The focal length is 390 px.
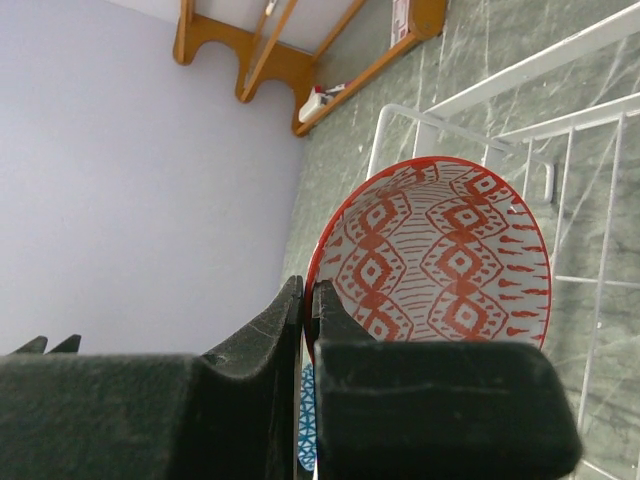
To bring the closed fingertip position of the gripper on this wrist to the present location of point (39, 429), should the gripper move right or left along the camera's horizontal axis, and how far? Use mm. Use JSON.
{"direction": "left", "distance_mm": 19}

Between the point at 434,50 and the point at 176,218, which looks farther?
the point at 176,218

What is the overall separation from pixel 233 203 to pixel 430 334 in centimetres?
75.2

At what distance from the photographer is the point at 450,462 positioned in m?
0.028

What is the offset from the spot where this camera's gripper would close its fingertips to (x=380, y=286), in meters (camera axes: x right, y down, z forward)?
(0.028, 0.006, 0.037)

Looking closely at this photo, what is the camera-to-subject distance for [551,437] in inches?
1.16

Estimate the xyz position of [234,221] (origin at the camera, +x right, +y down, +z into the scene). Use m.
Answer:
(-0.209, -0.035, 0.886)

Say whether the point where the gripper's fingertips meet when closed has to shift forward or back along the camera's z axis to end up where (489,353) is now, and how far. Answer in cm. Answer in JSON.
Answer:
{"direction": "back", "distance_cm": 11.6}

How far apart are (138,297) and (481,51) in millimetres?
767

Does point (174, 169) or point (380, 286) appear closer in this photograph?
point (380, 286)

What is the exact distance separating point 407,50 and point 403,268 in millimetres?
421

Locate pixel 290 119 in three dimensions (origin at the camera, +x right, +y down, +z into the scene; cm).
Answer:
(-8.7, -27.8, 92.7)

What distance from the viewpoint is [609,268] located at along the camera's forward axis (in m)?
0.230

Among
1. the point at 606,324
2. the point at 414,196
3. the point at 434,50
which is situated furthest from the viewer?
the point at 434,50

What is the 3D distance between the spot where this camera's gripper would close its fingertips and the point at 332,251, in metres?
0.023

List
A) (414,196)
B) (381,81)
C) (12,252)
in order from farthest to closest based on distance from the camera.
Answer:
(12,252)
(381,81)
(414,196)

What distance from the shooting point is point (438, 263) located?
19.1 cm

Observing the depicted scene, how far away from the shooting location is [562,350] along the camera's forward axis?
0.815ft

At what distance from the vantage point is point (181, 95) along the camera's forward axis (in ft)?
2.765

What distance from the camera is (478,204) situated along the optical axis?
0.183 meters

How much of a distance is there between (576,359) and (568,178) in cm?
11.9

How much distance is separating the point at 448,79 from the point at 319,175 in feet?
1.243

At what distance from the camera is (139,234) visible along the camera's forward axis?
0.819m

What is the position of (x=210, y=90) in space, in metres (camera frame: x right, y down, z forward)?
(-0.258, -0.324, 0.863)

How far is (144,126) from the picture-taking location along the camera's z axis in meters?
0.819

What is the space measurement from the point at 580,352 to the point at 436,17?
0.380 metres

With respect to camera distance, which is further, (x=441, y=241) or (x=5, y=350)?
(x=5, y=350)
